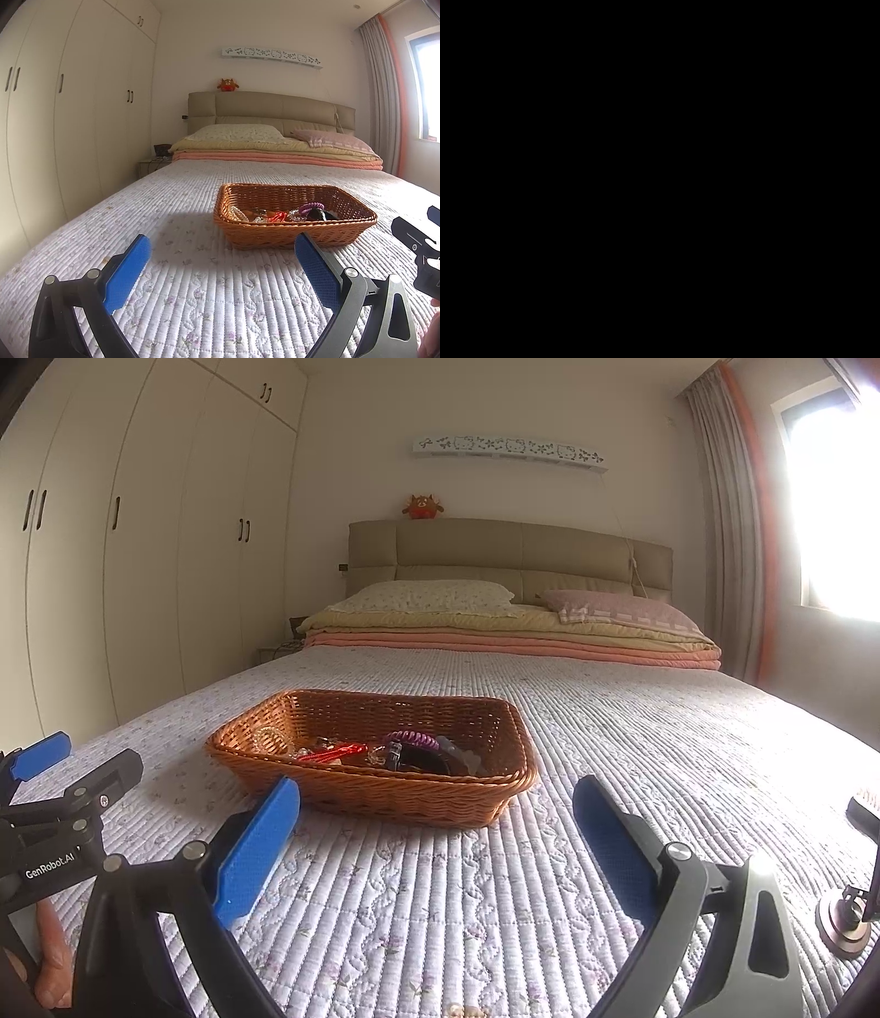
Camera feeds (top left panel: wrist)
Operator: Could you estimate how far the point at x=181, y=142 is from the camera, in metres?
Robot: 1.244 metres
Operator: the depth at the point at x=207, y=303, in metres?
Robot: 0.168 metres
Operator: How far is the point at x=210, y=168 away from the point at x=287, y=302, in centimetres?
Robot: 78.5 centimetres
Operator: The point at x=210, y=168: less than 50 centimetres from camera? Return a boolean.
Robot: false
